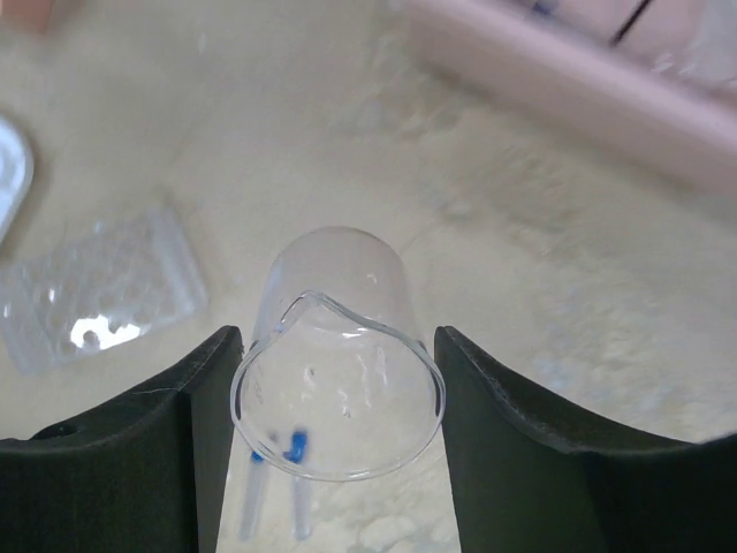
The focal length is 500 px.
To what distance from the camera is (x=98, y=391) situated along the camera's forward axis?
0.368 meters

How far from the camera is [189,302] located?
362 mm

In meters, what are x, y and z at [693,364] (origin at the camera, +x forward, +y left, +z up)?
(0.378, -0.241, -0.065)

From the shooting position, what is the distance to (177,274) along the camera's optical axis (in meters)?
0.360

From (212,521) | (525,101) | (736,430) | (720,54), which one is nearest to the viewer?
(212,521)

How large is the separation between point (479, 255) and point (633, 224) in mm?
112

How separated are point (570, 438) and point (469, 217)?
303 millimetres

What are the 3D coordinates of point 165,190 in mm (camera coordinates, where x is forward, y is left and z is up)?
(354, 147, 62)

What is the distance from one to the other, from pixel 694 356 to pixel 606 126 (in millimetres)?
201

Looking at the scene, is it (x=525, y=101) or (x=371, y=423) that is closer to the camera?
(x=371, y=423)

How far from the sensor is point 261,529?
0.382 meters

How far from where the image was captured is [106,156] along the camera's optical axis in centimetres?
35.1

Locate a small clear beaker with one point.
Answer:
(336,300)

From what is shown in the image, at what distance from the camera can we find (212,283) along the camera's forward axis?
14.25 inches

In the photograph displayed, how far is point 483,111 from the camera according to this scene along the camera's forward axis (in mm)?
355

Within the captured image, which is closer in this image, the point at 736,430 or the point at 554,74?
the point at 554,74

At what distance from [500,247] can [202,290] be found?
0.719 feet

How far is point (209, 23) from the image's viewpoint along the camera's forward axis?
0.344m
